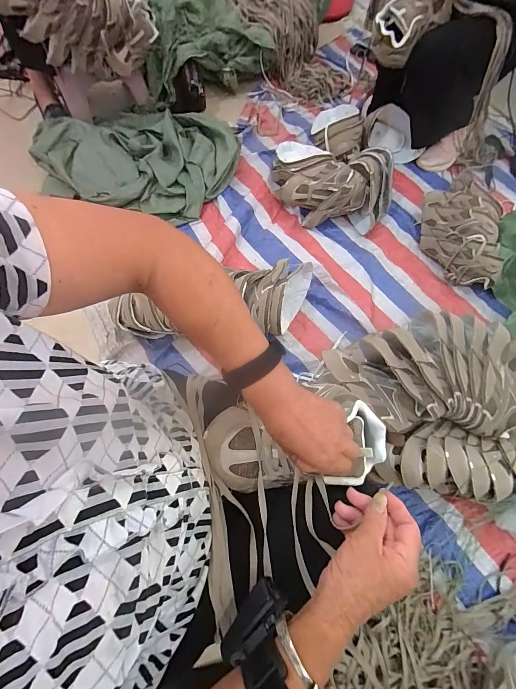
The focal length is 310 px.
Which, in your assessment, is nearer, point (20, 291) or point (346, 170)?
point (20, 291)

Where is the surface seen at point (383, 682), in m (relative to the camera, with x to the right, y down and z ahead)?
(0.228, 0.608, 0.579)

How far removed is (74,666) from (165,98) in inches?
62.04

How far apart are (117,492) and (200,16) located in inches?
63.03

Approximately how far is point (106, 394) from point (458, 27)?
4.400ft

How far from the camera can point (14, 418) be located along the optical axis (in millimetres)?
178

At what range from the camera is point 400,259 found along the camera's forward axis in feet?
3.272

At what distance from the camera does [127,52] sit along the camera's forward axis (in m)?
1.003

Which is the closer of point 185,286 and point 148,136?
point 185,286

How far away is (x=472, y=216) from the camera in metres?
0.886

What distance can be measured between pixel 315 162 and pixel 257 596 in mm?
1078

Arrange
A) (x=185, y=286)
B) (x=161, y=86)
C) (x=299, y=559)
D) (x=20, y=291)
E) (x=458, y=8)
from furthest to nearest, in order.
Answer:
(x=161, y=86) → (x=458, y=8) → (x=299, y=559) → (x=185, y=286) → (x=20, y=291)

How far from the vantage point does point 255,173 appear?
44.86 inches

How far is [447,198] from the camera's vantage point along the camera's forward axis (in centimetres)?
97.1

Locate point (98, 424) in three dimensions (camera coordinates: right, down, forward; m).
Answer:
(-0.118, 0.059, 0.238)

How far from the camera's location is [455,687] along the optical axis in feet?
1.993

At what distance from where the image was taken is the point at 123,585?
21.7cm

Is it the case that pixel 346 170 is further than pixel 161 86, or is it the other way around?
pixel 161 86

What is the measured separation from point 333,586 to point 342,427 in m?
0.137

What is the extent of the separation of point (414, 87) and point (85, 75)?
1100mm

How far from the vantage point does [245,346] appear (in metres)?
0.309

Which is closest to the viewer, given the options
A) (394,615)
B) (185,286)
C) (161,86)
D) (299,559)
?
(185,286)

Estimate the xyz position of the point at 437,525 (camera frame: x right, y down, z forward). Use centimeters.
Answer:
(41.3, 41.4, 72.3)
